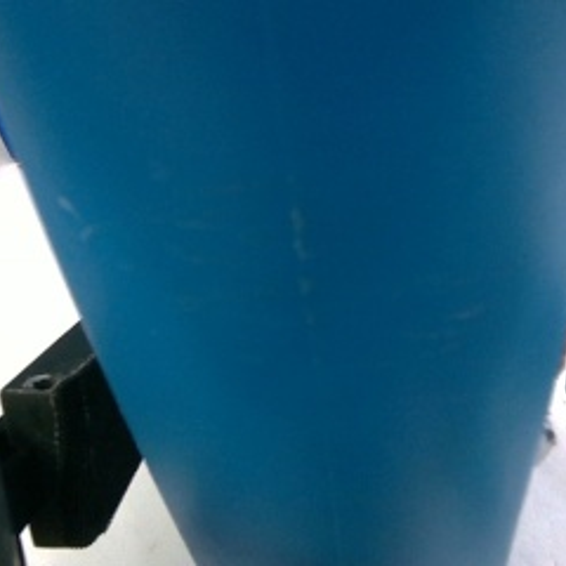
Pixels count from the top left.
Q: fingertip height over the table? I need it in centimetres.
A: Around 6.2 cm.
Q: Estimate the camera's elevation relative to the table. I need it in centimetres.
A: Around 13.9 cm.
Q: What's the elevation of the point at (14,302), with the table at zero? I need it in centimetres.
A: Around 0.0 cm.
